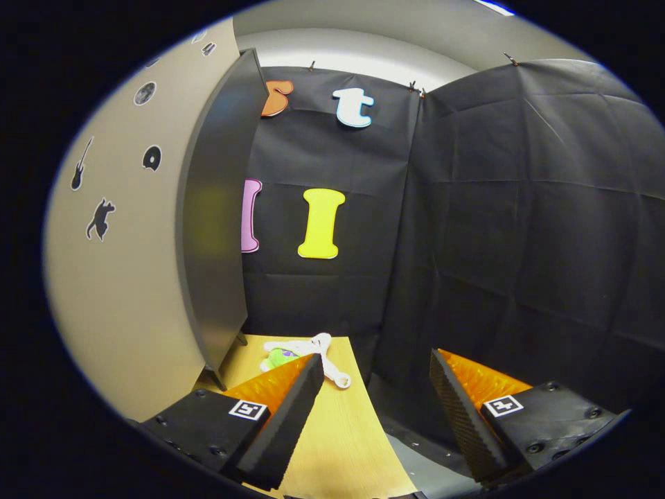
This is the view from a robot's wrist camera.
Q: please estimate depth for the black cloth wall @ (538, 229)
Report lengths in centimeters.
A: 37.5 centimeters
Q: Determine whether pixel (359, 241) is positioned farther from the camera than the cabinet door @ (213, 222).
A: yes
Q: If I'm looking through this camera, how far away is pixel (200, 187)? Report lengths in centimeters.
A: 35.2 centimeters
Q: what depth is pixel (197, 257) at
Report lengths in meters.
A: 0.372 meters
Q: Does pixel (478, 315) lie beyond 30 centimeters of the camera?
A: yes
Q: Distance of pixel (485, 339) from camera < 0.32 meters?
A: no
